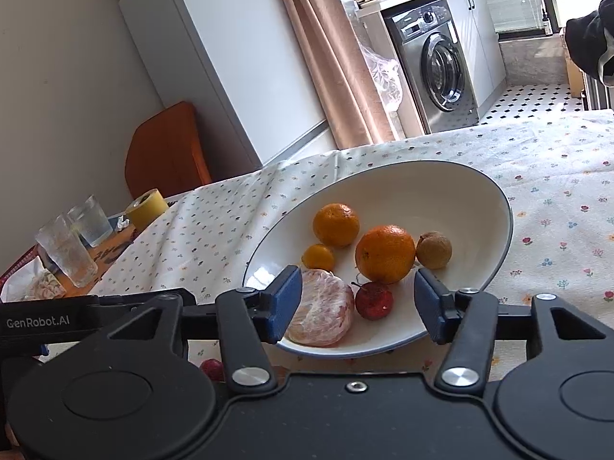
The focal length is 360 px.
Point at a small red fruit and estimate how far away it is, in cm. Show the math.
Position in the image: (373, 299)
Edge pixels: (354, 303), (394, 298)
Span in pixels = √((394 - 354)² + (303 - 298)²) = 40 px
Real span ≈ 2.7 cm
Depth = focal length × real span / span in pixels = 360 × 2.7 / 40 = 24.3 cm
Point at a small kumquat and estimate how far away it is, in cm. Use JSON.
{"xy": [318, 256], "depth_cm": 28.3}
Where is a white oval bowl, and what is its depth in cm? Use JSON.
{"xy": [466, 184], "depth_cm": 28.0}
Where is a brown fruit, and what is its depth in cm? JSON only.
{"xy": [433, 249], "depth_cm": 23.9}
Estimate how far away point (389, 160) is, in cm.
45.0
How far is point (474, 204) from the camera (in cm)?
26.5
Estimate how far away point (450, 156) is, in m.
0.401
